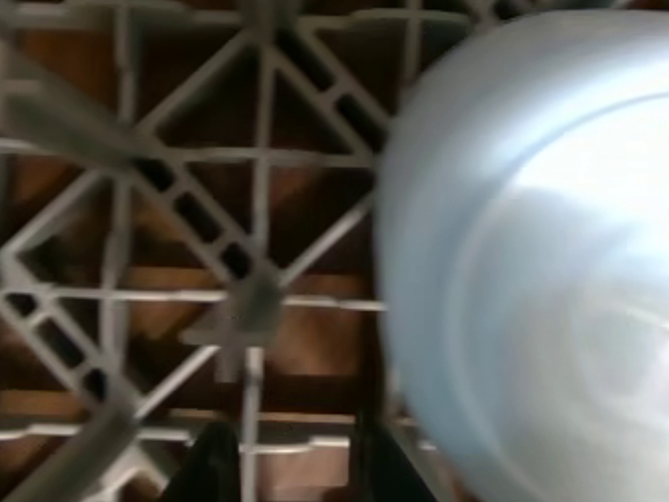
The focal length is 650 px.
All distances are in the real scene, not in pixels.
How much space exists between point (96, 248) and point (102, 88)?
0.146ft

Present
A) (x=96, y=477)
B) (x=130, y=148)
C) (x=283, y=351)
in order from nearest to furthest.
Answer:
(x=96, y=477) → (x=130, y=148) → (x=283, y=351)

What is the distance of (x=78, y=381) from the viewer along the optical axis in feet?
0.558

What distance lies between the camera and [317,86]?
179 millimetres

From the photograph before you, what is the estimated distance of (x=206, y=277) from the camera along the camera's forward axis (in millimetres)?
176

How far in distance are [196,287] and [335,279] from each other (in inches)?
1.51

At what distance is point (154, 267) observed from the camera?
0.579ft

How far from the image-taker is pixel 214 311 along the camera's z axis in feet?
0.565

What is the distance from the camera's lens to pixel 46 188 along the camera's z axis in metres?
0.175

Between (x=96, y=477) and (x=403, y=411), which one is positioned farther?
(x=403, y=411)

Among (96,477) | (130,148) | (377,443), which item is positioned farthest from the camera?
(130,148)

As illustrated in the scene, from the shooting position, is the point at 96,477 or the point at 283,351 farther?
the point at 283,351

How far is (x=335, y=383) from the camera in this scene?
0.185m

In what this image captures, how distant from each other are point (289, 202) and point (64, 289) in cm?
6.4

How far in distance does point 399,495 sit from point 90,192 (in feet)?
0.430

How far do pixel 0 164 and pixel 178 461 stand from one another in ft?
0.309

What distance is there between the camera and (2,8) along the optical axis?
164 mm

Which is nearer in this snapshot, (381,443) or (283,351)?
(381,443)

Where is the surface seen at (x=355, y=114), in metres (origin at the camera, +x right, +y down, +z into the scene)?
(0.005, -0.037, 0.177)

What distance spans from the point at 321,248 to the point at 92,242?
0.064 meters

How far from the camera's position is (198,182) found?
17.3 cm

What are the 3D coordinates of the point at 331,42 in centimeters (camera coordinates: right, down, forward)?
(-0.1, -5.7, 17.7)

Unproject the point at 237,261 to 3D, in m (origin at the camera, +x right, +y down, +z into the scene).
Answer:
(-0.027, 0.003, 0.176)
